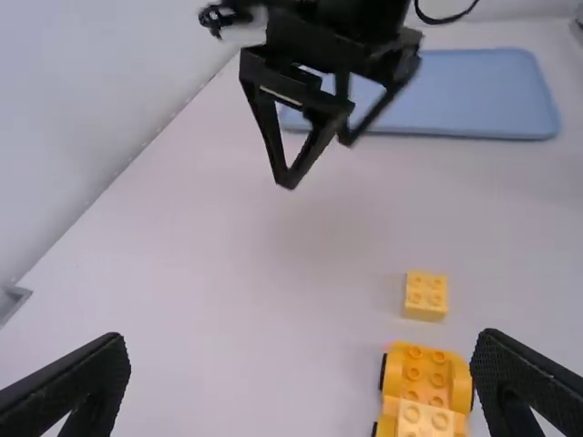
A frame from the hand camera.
fingers to the small block forward along the tool axis	166 millimeters
sideways offset of the small block from fingertips	right 105 millimeters
